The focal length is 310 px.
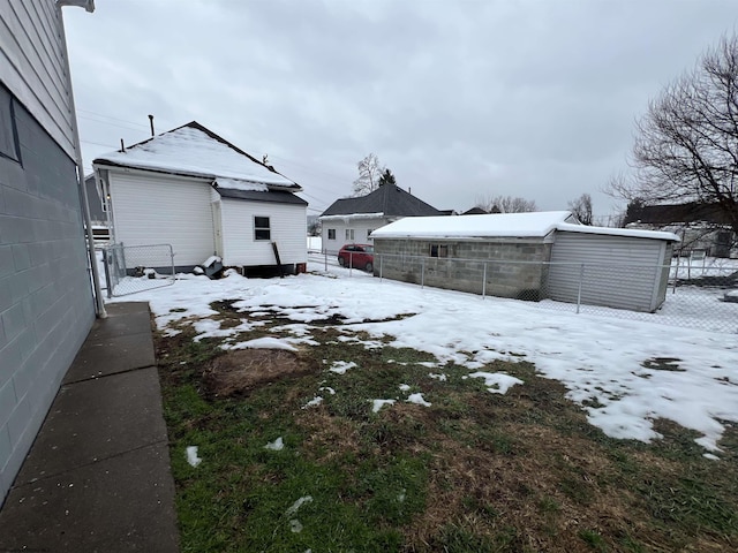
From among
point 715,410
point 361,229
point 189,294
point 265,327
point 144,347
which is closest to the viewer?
point 715,410

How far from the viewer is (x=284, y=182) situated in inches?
523

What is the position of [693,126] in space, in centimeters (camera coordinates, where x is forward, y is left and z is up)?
(1213, -1264, 586)

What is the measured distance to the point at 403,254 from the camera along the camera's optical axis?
13.1 meters

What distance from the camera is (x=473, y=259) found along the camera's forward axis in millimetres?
10758

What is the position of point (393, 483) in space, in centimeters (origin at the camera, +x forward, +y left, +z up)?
(201, -16, -133)

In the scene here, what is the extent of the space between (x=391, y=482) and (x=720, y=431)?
302cm

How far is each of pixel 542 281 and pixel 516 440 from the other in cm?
845

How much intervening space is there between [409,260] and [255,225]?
6.28 m

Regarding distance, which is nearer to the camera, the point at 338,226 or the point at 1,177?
the point at 1,177

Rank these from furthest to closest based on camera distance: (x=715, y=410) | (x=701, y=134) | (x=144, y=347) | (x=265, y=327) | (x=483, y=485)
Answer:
(x=701, y=134), (x=265, y=327), (x=144, y=347), (x=715, y=410), (x=483, y=485)

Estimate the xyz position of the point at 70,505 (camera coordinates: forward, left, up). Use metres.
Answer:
(1.80, 1.72, -1.32)

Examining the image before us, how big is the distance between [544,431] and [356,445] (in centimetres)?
161

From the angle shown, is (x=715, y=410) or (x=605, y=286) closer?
(x=715, y=410)

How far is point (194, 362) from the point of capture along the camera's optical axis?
3.85 m

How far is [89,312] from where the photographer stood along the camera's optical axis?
5027 millimetres

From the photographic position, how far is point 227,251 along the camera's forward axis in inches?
455

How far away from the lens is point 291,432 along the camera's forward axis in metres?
2.52

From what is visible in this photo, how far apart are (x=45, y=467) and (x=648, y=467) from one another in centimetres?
419

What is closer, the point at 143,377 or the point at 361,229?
the point at 143,377

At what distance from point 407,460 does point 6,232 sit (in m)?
3.37

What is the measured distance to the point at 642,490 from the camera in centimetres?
203

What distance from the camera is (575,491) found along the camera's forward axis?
6.53ft
